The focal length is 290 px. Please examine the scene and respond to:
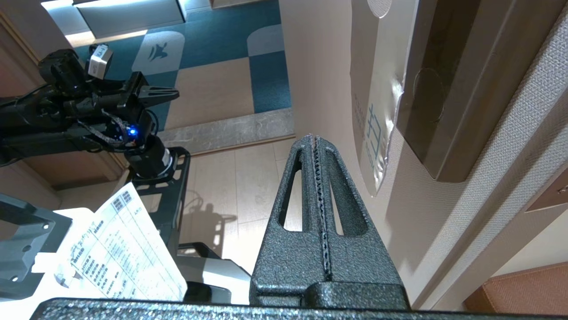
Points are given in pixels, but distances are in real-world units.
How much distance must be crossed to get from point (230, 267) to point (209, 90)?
1361 mm

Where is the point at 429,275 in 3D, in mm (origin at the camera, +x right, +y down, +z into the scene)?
(145, 114, 285)

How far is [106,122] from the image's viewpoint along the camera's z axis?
1.823 feet

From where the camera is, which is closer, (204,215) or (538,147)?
(538,147)

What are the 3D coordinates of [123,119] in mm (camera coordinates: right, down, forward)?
(-306, -79, 542)

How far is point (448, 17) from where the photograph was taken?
14.9 centimetres

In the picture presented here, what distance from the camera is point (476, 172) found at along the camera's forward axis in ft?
0.596

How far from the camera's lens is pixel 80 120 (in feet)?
1.816

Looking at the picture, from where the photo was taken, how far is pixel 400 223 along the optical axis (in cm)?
33.0

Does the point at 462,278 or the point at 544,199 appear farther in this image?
the point at 462,278

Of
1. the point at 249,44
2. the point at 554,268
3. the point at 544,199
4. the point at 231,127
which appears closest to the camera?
the point at 544,199

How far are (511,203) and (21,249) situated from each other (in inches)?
17.34

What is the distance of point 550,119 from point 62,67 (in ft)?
2.055

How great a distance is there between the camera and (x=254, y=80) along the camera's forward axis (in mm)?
1895

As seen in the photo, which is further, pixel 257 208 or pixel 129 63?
pixel 129 63

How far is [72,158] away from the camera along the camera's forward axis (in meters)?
1.353

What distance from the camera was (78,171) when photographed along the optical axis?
1399 millimetres

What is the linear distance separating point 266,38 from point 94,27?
1.761 metres

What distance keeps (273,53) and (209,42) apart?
0.666 meters

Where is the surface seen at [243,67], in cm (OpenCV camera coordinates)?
(-29.1, -66.2, 203.5)

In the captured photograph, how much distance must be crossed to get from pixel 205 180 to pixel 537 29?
1357mm

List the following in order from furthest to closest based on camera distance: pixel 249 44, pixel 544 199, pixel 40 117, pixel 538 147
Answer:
1. pixel 249 44
2. pixel 40 117
3. pixel 544 199
4. pixel 538 147

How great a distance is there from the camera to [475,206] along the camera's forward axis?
0.191 metres
